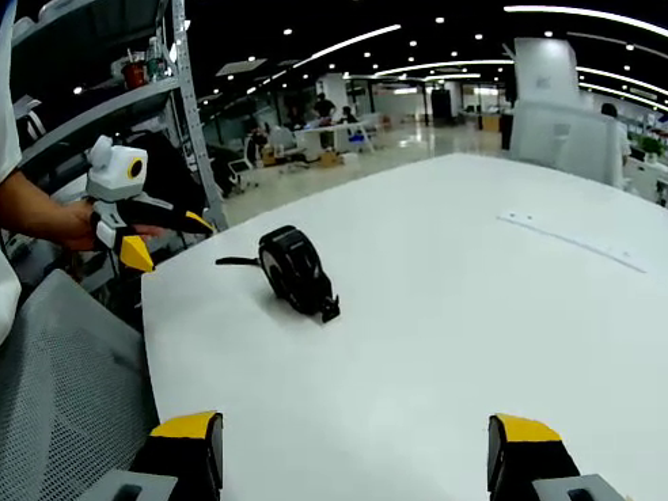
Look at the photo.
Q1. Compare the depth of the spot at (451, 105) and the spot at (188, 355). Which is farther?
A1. spot at (451, 105)

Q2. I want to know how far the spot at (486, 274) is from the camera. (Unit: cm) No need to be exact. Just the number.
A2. 30

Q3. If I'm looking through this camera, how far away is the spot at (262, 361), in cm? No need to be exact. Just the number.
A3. 25

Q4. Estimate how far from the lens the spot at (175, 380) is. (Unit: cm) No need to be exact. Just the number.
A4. 25

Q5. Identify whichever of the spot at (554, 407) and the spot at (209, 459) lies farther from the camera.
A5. spot at (554, 407)

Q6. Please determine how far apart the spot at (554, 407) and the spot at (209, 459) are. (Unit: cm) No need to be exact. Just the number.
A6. 22

